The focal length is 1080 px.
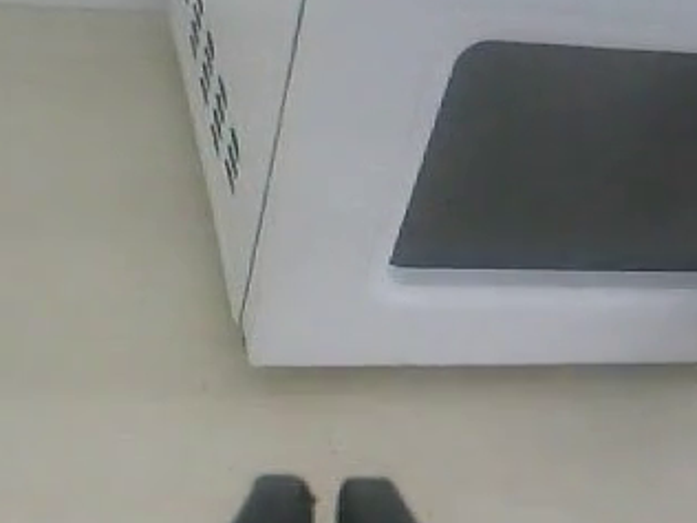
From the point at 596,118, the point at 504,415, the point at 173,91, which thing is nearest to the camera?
the point at 596,118

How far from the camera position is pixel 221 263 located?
56.8cm

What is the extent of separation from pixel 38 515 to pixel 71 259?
0.488 feet

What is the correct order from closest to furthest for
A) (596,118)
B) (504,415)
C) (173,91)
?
(596,118) → (504,415) → (173,91)

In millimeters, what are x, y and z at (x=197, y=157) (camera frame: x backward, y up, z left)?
(-623, 59, 86)

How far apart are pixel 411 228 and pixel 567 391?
0.484 ft

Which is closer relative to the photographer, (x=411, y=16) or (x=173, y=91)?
(x=411, y=16)

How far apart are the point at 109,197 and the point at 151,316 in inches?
3.46

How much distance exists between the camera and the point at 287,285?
1.529ft

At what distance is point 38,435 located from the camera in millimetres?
472

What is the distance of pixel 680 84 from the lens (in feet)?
1.42

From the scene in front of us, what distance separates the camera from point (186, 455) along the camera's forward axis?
47.9cm

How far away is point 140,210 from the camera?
584mm

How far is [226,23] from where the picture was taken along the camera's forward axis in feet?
1.71

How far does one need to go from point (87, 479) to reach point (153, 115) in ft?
0.83

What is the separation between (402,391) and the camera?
529mm

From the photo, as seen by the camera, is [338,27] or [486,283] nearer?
[338,27]

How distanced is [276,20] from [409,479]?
0.21 m

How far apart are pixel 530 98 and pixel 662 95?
0.189 ft

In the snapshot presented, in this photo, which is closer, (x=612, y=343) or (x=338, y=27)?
(x=338, y=27)

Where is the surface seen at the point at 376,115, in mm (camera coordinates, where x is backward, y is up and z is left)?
(-408, 54, -10)

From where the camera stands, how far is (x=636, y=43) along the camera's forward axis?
0.41 m

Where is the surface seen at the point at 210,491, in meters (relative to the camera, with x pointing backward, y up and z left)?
(-0.469, -0.100, 0.060)
